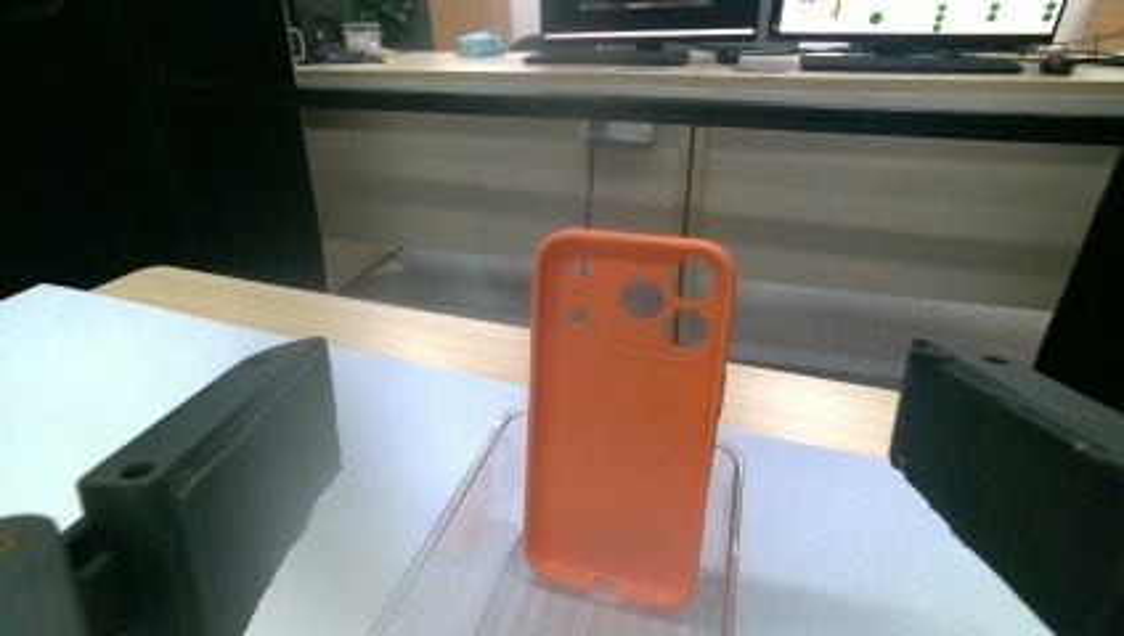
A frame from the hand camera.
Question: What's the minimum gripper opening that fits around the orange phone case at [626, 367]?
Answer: 74 millimetres

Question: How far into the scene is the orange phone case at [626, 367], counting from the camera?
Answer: 228 millimetres

